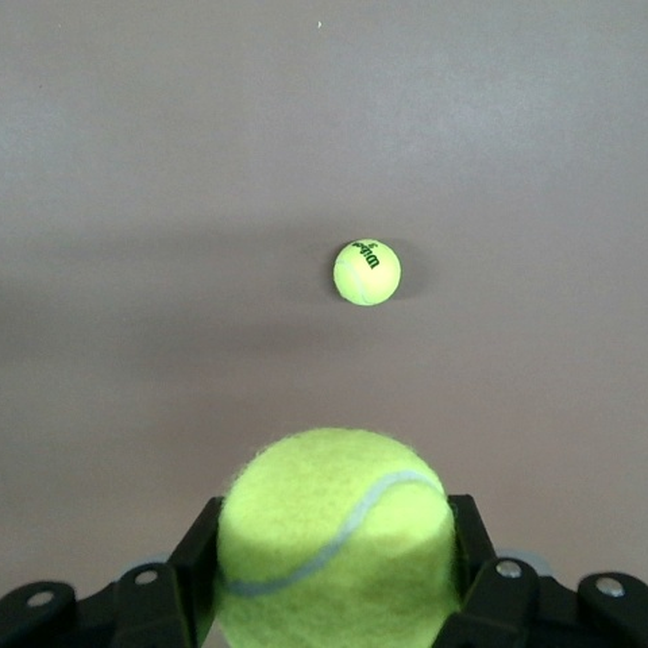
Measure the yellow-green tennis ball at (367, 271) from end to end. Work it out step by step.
Physical size ≈ 6.6 cm
Endpoints: (367, 239), (367, 305)
Size in pixels = 305 - 239 = 66 px
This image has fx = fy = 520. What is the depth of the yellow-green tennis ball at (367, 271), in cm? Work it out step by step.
Depth = focal length · physical size / size in pixels = 520 · 6.6 / 66 = 52.0 cm
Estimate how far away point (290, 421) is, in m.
0.62
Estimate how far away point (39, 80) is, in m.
0.51
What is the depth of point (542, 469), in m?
0.65
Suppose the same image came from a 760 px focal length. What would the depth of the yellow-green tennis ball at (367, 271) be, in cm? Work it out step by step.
Depth = focal length · physical size / size in pixels = 760 · 6.6 / 66 = 76.0 cm
